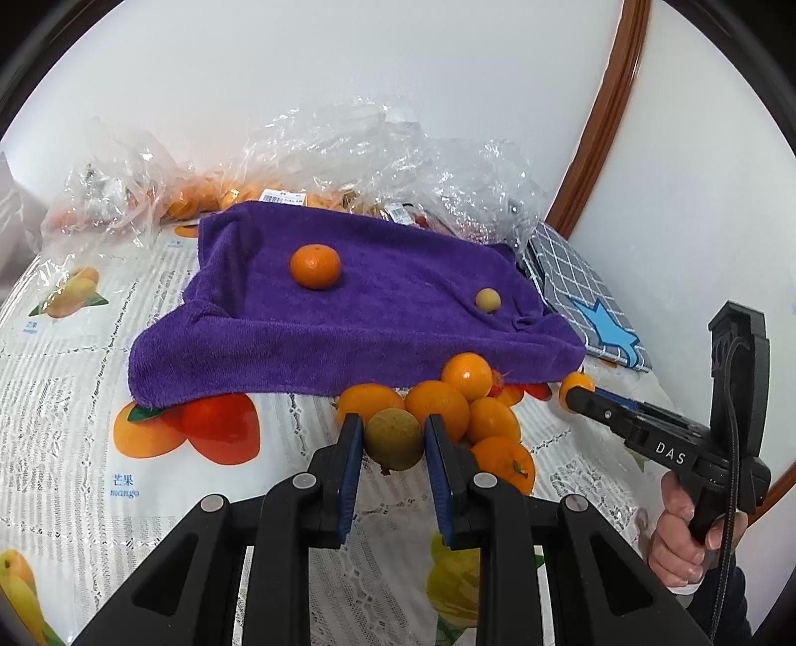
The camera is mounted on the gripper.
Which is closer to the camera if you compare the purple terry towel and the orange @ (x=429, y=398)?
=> The orange.
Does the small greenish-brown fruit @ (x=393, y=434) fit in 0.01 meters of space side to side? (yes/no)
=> No.
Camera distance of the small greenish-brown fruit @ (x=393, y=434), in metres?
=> 0.110 meters.
